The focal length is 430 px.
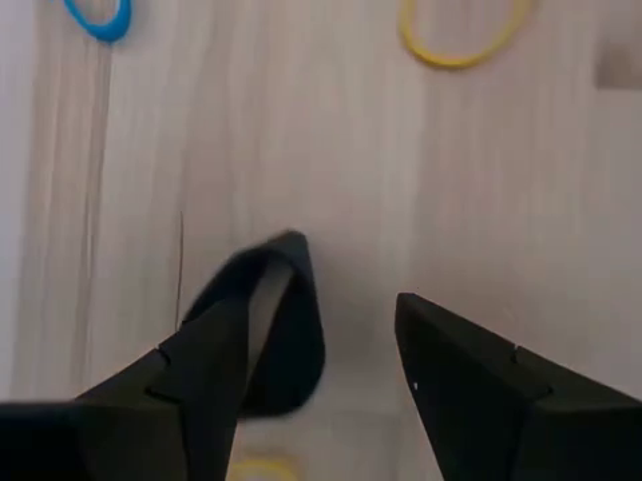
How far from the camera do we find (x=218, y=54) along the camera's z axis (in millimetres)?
126

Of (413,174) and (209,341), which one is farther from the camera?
(413,174)

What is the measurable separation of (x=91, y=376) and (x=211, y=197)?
65mm

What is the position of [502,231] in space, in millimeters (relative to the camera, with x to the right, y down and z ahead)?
(51, -3, 127)

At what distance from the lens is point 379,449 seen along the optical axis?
0.126 metres

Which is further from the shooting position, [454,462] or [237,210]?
[237,210]

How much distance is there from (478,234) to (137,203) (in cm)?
9.9

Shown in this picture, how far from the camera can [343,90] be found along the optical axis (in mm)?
126

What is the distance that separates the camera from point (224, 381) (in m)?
0.078

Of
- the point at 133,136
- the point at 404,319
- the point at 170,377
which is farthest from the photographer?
the point at 133,136

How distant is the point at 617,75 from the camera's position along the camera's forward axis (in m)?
0.127

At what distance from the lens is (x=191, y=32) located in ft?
0.412

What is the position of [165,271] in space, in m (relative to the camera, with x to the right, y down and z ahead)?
(-0.046, 0.009, 0.126)

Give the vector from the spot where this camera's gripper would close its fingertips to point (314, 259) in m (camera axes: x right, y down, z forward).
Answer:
(-0.004, -0.012, 0.016)

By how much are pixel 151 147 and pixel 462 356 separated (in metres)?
0.101

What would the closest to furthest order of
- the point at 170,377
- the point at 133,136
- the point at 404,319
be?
the point at 170,377 < the point at 404,319 < the point at 133,136

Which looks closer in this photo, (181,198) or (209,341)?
(209,341)

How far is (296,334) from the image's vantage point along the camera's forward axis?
121 mm

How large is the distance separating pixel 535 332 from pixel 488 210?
0.037 metres

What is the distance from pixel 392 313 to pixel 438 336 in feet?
0.137

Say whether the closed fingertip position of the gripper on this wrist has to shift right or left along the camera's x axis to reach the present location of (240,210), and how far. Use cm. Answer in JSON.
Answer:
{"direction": "left", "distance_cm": 2.6}

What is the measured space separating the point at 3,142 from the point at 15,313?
0.173 feet

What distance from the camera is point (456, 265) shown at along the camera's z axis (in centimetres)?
12.7

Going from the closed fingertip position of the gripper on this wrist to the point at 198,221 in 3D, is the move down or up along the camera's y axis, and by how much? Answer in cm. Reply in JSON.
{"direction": "up", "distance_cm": 2.4}

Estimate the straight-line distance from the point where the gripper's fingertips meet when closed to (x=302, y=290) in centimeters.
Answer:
1.4

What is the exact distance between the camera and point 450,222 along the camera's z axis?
127 millimetres

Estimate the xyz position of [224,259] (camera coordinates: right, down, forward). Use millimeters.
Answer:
(-28, 6, 125)
